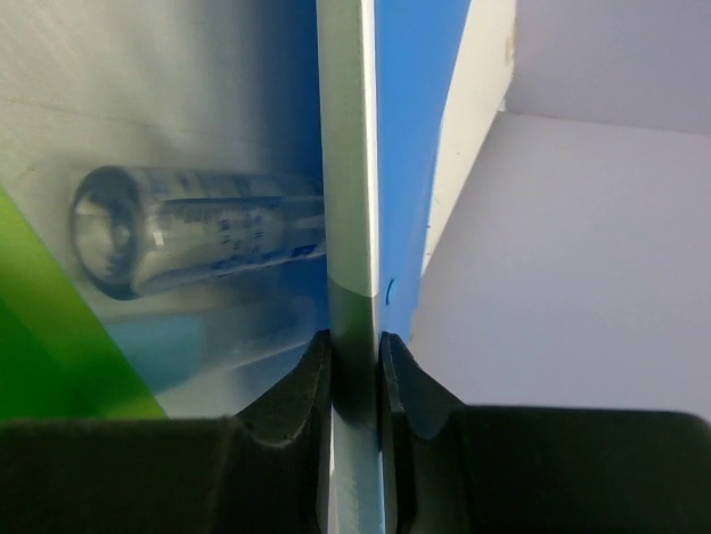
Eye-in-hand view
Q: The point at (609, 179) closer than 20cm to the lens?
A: nope
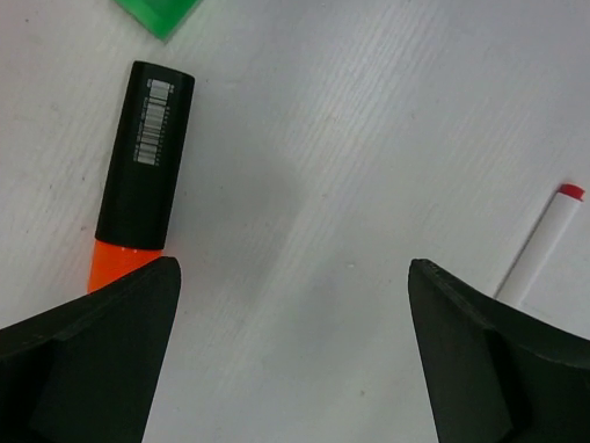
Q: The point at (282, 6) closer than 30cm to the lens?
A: yep
